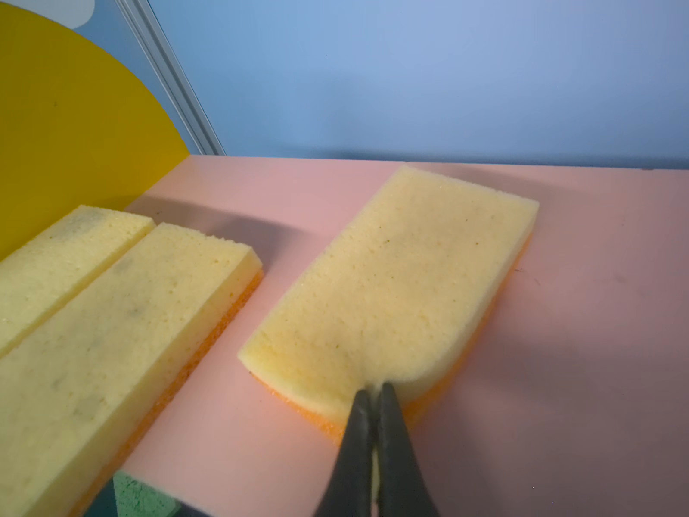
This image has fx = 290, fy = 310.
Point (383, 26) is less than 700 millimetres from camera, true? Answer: yep
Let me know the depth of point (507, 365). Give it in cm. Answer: 11 centimetres
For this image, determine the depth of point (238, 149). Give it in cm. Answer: 61 centimetres
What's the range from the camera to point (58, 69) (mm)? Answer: 191 millimetres
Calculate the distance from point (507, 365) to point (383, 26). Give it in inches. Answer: 13 inches
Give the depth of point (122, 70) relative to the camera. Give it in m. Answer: 0.22 metres
